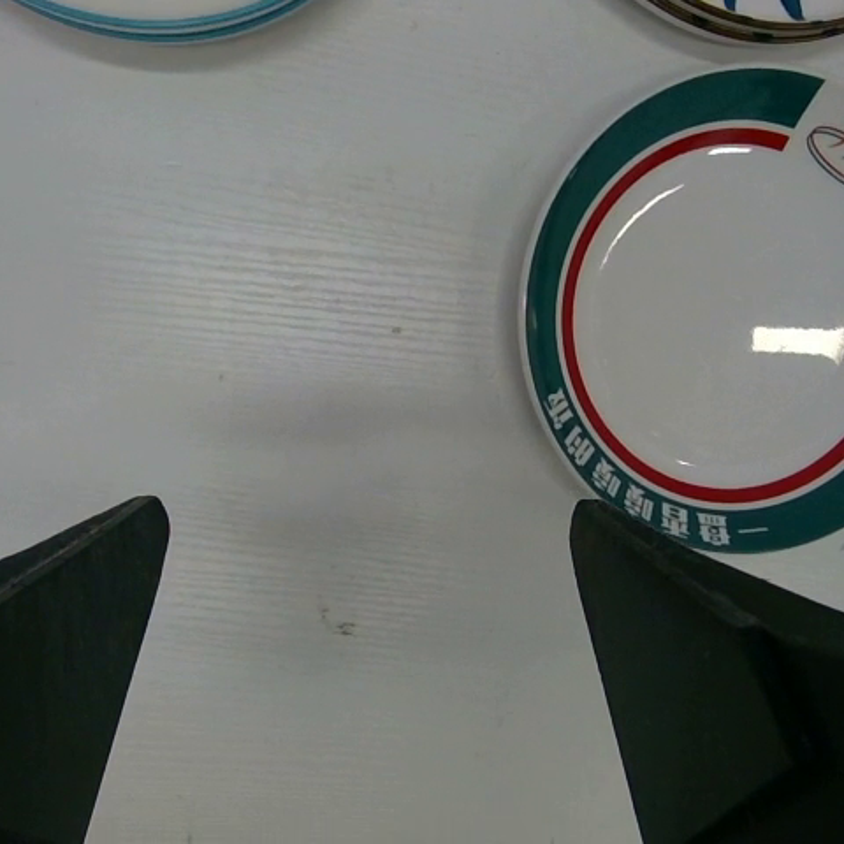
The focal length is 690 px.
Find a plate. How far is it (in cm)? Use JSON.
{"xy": [742, 289], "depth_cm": 29.4}
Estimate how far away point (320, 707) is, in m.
0.30
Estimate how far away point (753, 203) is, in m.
0.29
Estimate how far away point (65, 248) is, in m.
0.27
